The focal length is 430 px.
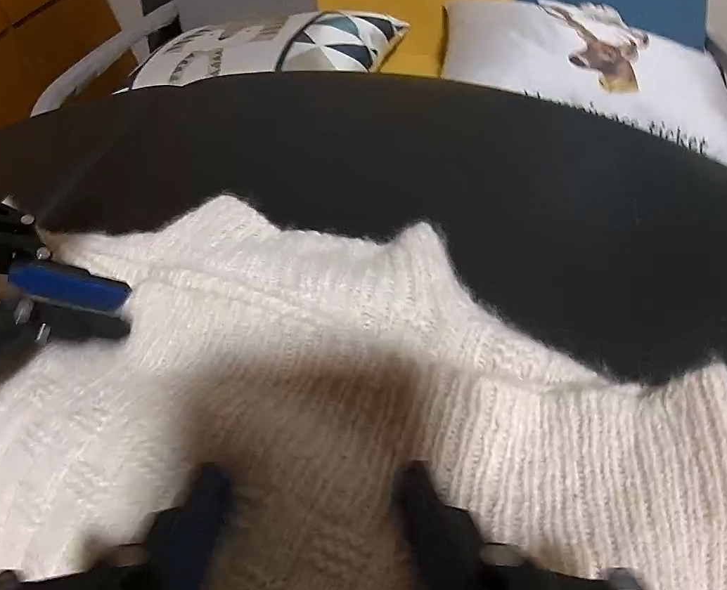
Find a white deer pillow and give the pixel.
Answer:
(597,70)

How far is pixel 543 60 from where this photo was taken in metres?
0.512

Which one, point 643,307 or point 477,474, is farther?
point 643,307

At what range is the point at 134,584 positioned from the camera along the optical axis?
0.191ft

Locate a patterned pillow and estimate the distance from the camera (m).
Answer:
(281, 46), 0.612 m

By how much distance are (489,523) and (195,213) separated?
0.190 metres

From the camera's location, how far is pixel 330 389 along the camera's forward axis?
134 mm

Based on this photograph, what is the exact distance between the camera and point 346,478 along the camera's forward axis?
0.112 metres

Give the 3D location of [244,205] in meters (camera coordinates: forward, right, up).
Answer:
(0.210, -0.059, 0.046)

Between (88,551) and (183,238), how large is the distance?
0.475ft

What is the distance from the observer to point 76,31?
1041 mm

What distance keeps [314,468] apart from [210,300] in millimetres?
83

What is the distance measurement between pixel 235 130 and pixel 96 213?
0.382ft

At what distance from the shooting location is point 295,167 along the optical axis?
251mm

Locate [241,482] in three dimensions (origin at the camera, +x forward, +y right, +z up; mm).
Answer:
(110, -34, -53)

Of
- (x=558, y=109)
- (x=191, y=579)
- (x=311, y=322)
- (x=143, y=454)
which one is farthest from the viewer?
(x=558, y=109)

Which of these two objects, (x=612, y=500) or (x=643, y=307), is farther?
(x=643, y=307)

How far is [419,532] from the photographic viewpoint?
8.7 cm

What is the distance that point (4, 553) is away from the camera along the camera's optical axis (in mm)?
87
